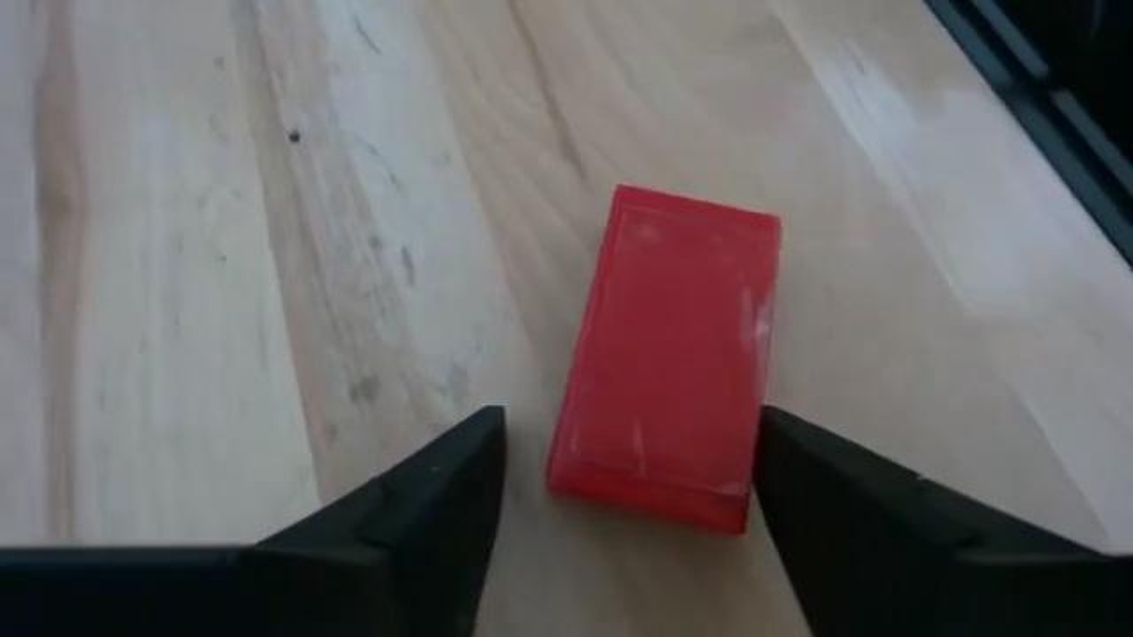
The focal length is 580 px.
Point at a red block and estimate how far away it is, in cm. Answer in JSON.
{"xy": [659, 418], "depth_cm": 9.5}
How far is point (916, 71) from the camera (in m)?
0.148
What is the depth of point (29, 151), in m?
0.131
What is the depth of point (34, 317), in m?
0.116
